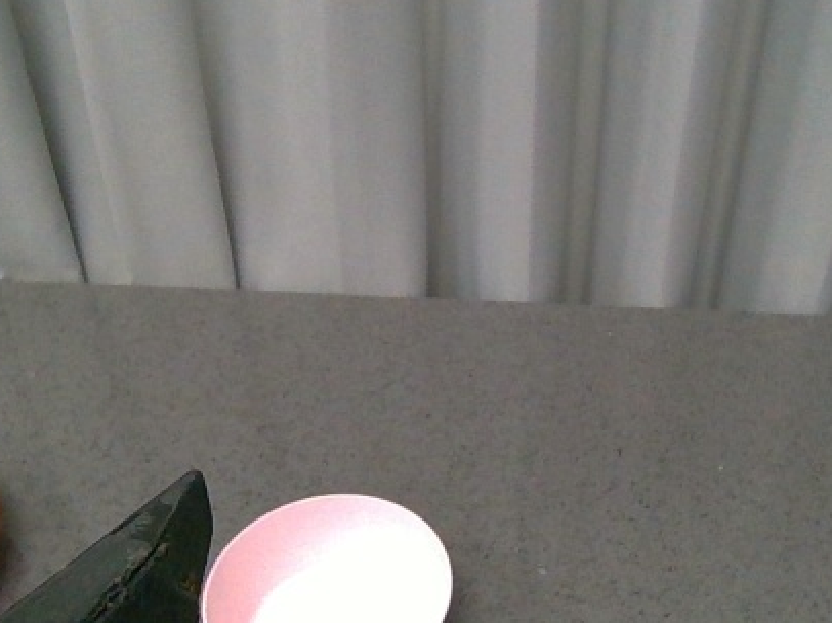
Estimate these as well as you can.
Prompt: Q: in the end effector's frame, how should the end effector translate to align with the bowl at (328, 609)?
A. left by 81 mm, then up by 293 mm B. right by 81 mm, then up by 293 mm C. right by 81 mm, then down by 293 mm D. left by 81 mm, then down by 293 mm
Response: D. left by 81 mm, then down by 293 mm

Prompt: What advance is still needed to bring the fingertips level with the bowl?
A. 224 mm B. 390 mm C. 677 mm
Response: A. 224 mm

